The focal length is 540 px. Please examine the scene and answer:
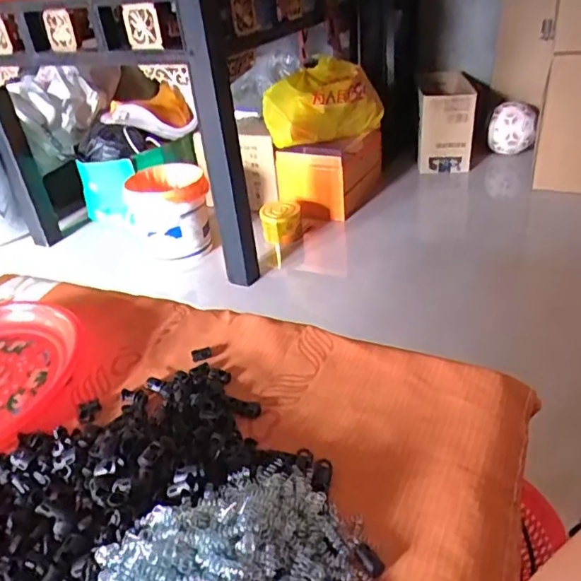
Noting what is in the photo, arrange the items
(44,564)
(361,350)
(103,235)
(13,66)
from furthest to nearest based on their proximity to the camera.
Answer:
(103,235) → (13,66) → (361,350) → (44,564)

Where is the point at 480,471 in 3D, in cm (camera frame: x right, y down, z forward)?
(14.4, 13.7, 40.6)

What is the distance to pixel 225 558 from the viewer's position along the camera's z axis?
311mm

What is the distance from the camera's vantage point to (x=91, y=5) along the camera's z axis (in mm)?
1319

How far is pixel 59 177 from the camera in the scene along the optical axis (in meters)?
2.03

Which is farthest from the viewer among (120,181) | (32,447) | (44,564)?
(120,181)

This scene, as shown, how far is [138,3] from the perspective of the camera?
4.114 feet

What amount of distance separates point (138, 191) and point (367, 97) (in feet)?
2.73

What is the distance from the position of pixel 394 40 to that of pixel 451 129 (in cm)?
43.9

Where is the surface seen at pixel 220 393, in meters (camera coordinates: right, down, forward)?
(-0.064, 0.094, 0.493)

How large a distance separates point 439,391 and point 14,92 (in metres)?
1.98

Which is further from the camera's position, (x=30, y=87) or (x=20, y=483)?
(x=30, y=87)

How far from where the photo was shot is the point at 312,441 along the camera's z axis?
0.44m

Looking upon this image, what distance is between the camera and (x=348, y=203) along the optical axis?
2.06 m

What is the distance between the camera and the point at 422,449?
16.72 inches

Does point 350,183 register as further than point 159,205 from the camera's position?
Yes

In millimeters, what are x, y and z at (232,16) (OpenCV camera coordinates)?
(-143, -670, 1318)

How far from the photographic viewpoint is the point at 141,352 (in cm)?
57.5

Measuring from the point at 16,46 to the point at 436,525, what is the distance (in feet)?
5.46

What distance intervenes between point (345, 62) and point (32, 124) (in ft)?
3.64

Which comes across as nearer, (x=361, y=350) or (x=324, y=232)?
(x=361, y=350)

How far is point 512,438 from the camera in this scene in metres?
0.45

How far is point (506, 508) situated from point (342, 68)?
1.66 meters
